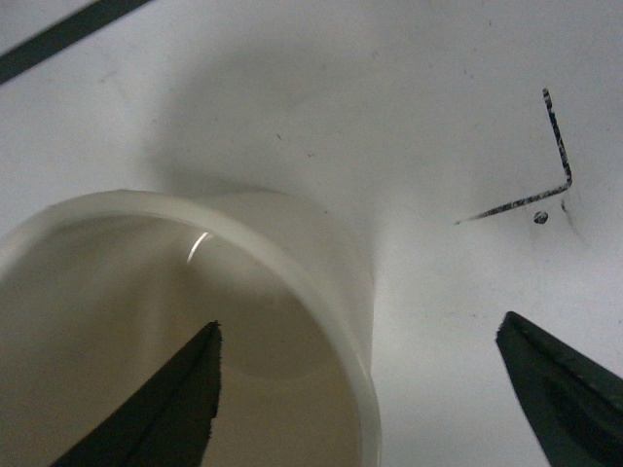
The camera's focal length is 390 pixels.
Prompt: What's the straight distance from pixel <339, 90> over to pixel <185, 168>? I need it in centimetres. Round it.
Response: 7 cm.

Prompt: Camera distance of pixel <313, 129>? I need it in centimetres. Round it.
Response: 15 cm.

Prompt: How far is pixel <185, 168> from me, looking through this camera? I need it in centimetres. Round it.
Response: 16 cm.

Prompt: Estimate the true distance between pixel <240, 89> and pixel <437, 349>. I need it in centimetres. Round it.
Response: 13 cm.

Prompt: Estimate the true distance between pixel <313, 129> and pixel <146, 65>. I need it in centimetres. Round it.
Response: 8 cm.

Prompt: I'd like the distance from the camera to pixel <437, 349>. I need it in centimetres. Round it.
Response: 16 cm.

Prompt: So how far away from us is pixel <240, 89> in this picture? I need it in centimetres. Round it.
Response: 15 cm.

